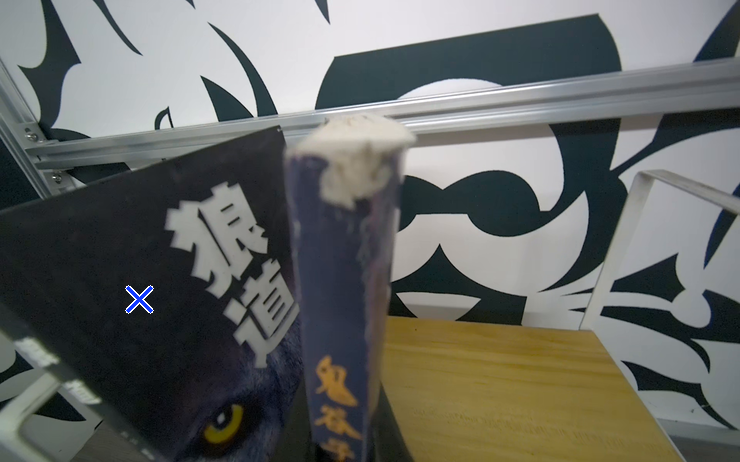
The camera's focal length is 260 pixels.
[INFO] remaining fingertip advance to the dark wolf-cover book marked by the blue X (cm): 2
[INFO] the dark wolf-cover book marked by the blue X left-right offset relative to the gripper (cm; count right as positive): -8
